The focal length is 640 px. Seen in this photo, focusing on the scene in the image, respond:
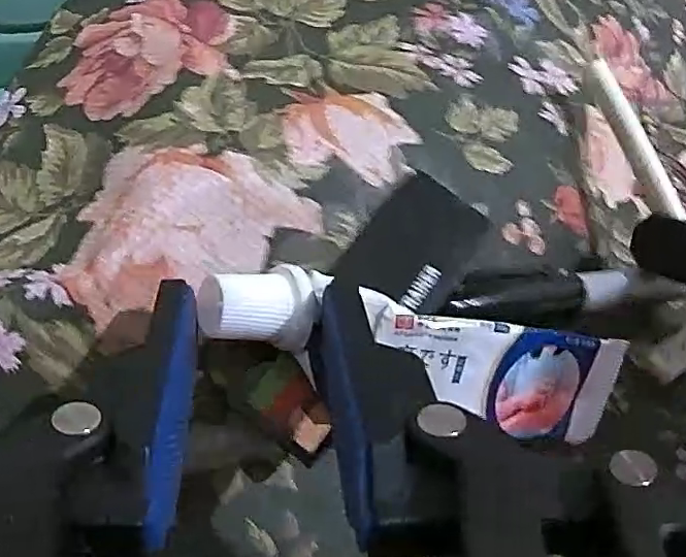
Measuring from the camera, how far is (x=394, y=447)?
0.274 feet

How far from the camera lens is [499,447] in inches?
3.18

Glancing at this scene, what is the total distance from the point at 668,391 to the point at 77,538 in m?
0.182

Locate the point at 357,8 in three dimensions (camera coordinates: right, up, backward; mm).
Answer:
(6, 88, -196)

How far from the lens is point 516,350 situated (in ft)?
0.451

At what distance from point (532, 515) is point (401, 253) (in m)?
0.089

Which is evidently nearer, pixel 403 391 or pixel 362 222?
pixel 403 391

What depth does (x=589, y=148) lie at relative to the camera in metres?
0.213

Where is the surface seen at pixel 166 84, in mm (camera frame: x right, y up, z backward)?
(-47, 51, -158)

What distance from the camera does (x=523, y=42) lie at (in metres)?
0.209

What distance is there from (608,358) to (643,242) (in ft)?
0.197

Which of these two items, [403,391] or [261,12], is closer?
[403,391]

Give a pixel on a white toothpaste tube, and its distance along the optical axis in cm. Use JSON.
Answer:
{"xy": [478, 364], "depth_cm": 13.6}

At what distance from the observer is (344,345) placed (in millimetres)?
104

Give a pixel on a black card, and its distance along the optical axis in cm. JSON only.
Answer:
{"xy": [416, 246], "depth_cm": 15.3}

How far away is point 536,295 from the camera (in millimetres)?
165

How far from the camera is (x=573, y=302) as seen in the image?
17.0 cm

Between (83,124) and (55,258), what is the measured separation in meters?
0.052

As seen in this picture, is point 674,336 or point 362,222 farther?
point 674,336

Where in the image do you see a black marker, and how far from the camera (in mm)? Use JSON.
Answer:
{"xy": [550, 292], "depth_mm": 167}
